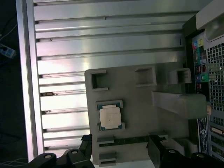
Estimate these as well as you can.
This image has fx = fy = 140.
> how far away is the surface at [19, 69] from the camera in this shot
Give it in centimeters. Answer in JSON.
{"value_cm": 110.3}
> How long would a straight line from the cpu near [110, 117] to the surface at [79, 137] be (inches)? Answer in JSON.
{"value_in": 3.4}
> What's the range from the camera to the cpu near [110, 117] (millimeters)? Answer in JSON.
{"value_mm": 284}
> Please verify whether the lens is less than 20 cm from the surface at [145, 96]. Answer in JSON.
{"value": false}
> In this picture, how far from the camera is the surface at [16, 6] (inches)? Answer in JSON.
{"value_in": 11.8}
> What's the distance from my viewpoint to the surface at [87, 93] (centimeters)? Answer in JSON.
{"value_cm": 29.8}
